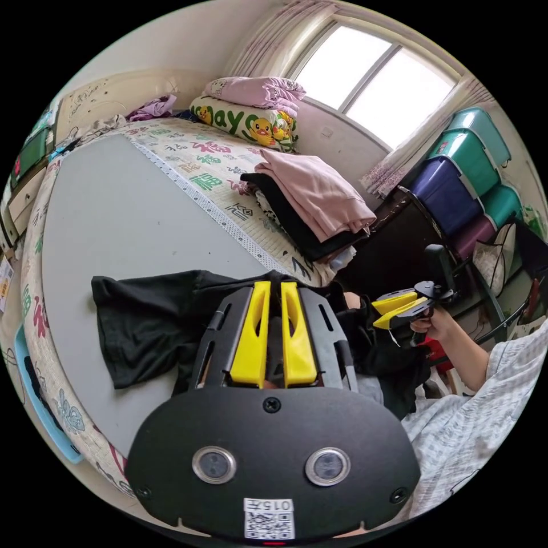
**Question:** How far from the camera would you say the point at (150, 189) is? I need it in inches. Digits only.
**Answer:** 12.5

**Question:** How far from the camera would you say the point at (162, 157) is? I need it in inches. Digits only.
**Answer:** 17.0

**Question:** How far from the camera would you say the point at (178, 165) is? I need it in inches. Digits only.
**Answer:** 17.3

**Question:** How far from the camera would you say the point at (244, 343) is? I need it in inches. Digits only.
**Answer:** 2.9

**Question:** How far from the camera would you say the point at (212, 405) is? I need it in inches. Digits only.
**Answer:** 1.7

